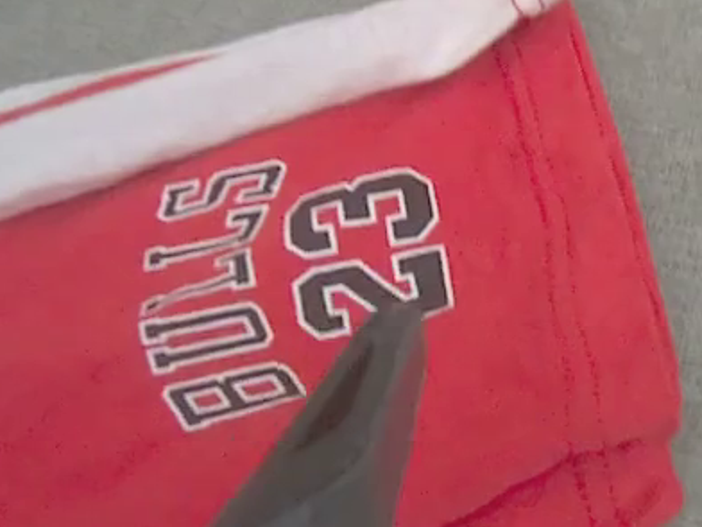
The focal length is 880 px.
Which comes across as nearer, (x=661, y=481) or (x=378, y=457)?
(x=378, y=457)

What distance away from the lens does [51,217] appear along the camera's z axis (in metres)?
0.22

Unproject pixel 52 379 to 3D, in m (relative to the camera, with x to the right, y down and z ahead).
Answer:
(-0.059, 0.024, 0.199)

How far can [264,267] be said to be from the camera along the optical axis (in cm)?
19.9

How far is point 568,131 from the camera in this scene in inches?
7.69

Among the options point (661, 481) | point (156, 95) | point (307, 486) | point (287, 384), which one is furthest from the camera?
point (156, 95)

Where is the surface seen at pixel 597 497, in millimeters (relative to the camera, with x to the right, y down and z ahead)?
(45, 44, 159)

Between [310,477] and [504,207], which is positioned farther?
[504,207]

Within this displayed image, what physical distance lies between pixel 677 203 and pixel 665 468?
61mm

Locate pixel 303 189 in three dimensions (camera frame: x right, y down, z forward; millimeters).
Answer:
(-9, -17, 206)

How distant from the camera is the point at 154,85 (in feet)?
0.72

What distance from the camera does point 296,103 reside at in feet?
0.70

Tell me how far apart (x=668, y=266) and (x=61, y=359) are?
0.13 meters

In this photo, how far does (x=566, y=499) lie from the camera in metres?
0.16

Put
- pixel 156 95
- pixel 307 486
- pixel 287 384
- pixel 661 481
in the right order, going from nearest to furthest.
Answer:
pixel 307 486 < pixel 661 481 < pixel 287 384 < pixel 156 95

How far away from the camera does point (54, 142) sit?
221 mm

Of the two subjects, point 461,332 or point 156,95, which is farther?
point 156,95

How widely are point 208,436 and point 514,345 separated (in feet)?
0.21

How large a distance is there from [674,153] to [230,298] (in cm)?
10.3

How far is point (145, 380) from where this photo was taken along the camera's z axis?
19.4 cm

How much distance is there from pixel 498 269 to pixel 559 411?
0.04 m

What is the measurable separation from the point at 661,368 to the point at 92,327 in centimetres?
11.8

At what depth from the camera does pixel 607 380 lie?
16.3 centimetres
